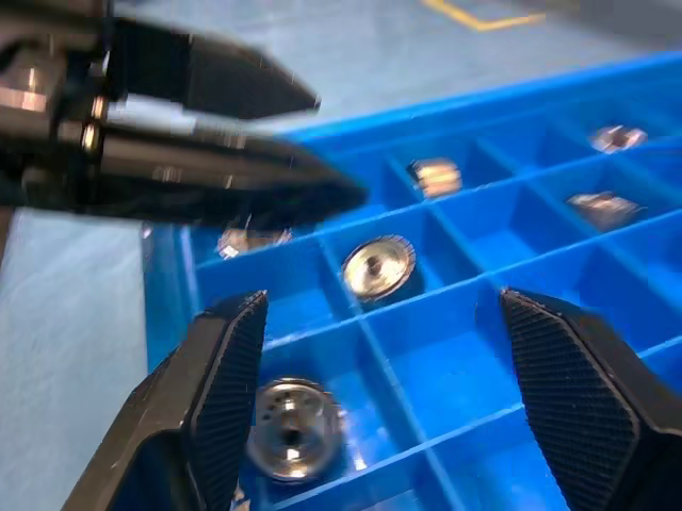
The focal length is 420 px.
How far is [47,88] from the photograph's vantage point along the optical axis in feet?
0.283

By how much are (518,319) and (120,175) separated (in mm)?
93

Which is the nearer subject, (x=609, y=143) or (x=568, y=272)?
(x=568, y=272)

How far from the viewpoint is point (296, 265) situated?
197mm

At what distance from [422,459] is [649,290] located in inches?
4.54

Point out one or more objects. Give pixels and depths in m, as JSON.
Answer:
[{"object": "roller", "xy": [286, 427], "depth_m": 0.145}]

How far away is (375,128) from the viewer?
0.224 metres

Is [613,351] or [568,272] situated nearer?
[613,351]

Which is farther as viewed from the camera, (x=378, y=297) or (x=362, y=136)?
(x=362, y=136)

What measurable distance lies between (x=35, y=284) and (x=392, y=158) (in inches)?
8.43

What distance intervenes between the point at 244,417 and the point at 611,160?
9.36 inches

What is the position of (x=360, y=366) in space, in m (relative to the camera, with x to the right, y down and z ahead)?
(0.011, 0.046, 0.173)

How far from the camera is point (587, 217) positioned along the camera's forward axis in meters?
0.212

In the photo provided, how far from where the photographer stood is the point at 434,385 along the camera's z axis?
173 millimetres

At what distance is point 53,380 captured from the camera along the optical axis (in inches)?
7.49

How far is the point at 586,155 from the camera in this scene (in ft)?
0.790

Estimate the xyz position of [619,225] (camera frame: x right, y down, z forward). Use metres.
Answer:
(0.142, -0.016, 0.207)

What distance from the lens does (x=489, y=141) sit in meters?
0.256
